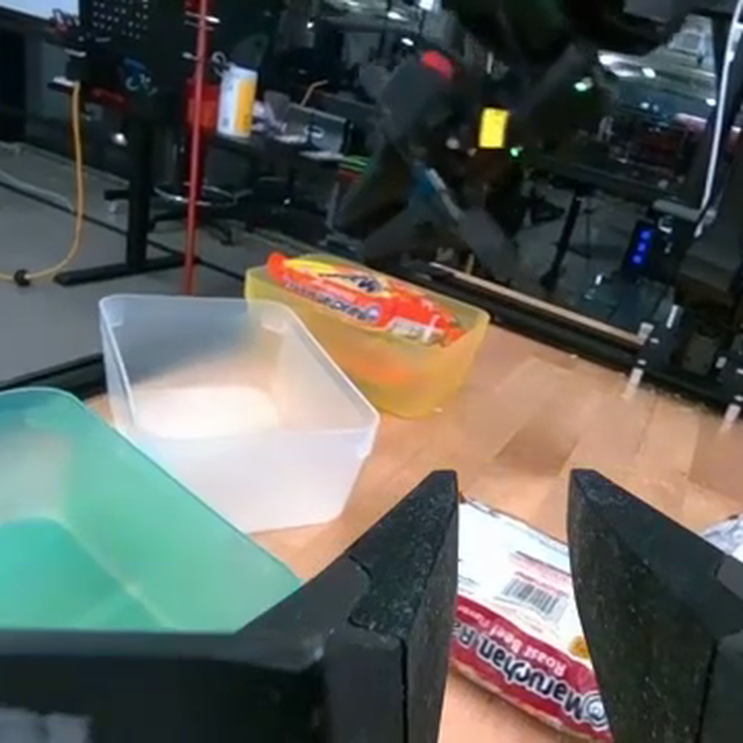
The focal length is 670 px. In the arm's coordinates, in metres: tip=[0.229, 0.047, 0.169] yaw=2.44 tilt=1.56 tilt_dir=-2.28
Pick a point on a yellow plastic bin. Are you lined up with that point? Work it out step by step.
Yellow plastic bin: pixel (399, 362)
Where the gripper would land, going straight down: below the picture
Error right in the picture ≈ -0.015 m
Error up in the picture ≈ 0.385 m
Picture right, in the arm's axes = (cos(yaw), sin(yaw)) = (cos(2.44), sin(2.44)) = (-0.764, 0.645)
Picture up, in the arm's axes = (-sin(yaw), cos(yaw)) = (-0.645, -0.764)
Move = error right × picture right + error up × picture up = -0.015 × (-0.764, 0.645) + 0.385 × (-0.645, -0.764) = (-0.237, -0.304) m
New position = tip + move = (0.229, 0.047) + (-0.237, -0.304) = (-0.008, -0.257) m
Distance to move = √((-0.237)² + (-0.304)²) = 0.385 m
Lined up (within 0.02 m)? 0.385 ≥ 0.02, so no
